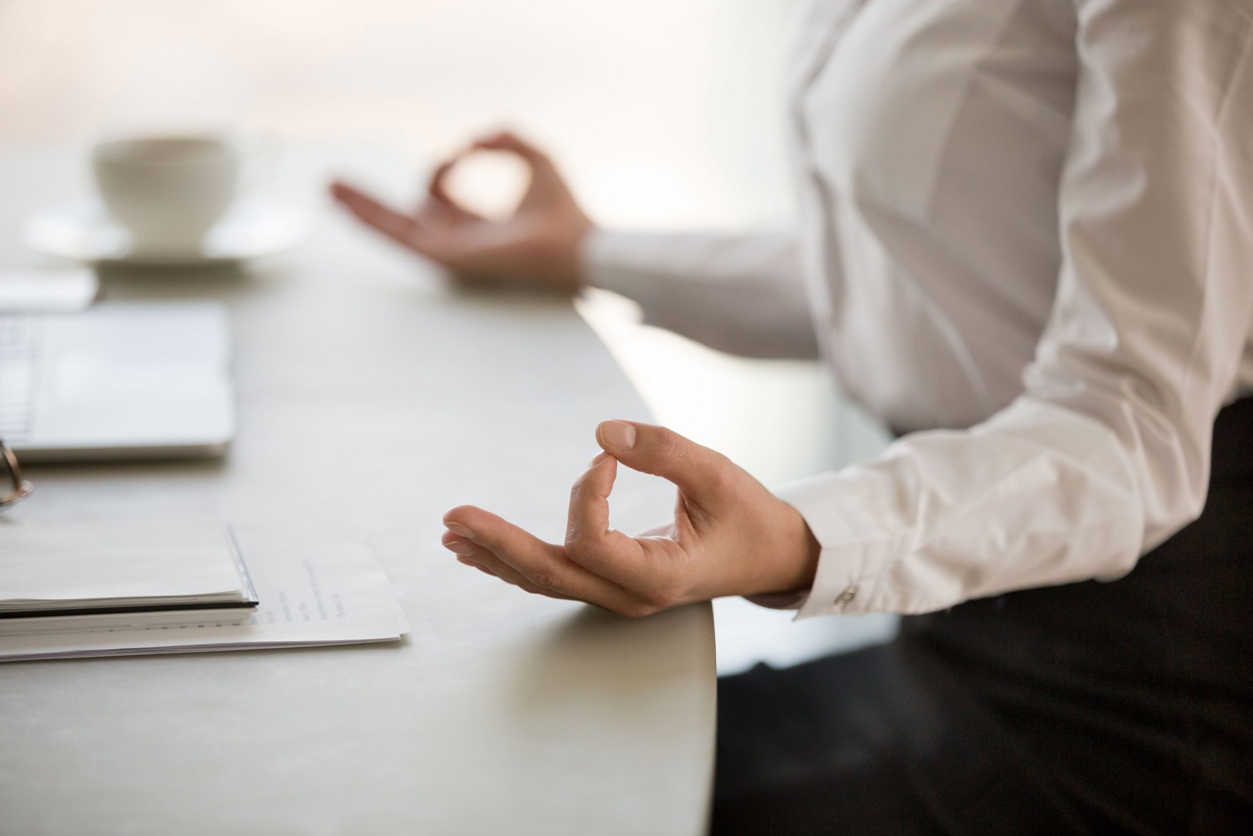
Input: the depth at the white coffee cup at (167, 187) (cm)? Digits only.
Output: 86.9
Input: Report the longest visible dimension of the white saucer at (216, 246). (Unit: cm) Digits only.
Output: 16.3
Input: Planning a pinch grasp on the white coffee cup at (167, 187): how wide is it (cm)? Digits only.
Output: 7.7
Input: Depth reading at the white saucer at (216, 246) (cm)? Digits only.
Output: 90.7
